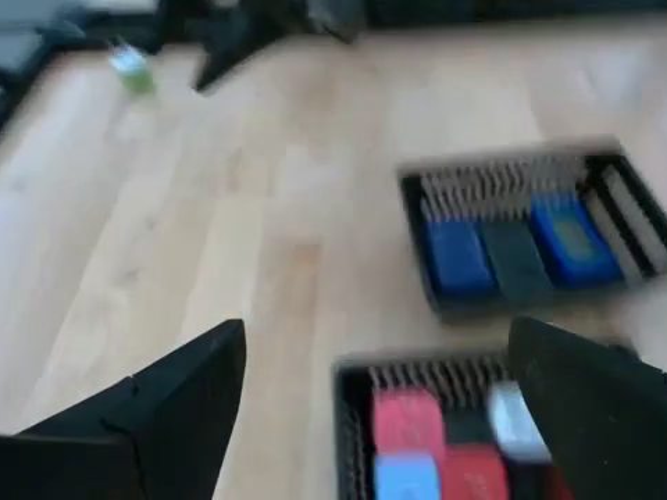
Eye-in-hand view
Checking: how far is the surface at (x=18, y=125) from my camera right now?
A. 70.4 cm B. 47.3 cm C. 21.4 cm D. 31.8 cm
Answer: B.
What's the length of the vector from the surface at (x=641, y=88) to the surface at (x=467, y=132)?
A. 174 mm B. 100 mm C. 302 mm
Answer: A.
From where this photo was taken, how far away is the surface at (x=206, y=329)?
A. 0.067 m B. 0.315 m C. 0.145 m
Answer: B.
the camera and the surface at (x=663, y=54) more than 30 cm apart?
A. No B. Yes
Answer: B.
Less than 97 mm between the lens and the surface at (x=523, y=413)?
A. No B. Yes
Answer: A.
